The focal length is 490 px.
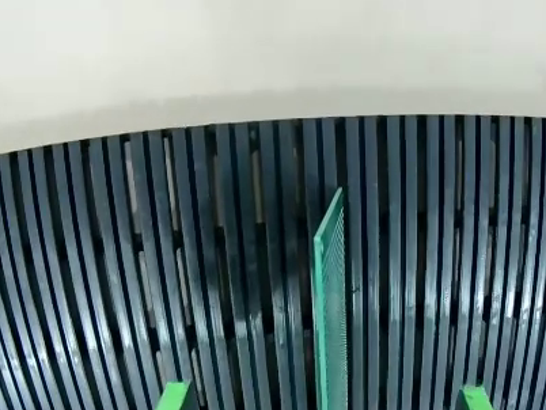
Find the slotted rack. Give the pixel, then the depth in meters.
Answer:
[88,304], 0.186 meters

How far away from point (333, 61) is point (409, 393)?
0.480ft

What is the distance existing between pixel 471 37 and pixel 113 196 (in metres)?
0.164

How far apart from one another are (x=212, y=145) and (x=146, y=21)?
0.062 metres

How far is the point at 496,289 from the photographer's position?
0.619 feet

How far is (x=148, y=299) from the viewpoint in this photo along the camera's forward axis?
0.190m

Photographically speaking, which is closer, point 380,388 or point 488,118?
point 488,118

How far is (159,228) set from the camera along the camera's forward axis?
0.185 m

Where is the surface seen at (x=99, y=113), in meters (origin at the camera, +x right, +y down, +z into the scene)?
(-0.072, -0.039, 0.193)

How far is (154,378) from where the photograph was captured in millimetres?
192

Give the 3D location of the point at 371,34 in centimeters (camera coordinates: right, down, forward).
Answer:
(3.9, -7.2, 19.1)

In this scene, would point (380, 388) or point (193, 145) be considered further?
point (380, 388)

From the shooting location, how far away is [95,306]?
185mm

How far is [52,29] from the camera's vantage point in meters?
0.184

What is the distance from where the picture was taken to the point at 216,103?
194mm

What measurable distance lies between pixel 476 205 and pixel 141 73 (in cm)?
14.7

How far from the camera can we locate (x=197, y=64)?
0.191 m
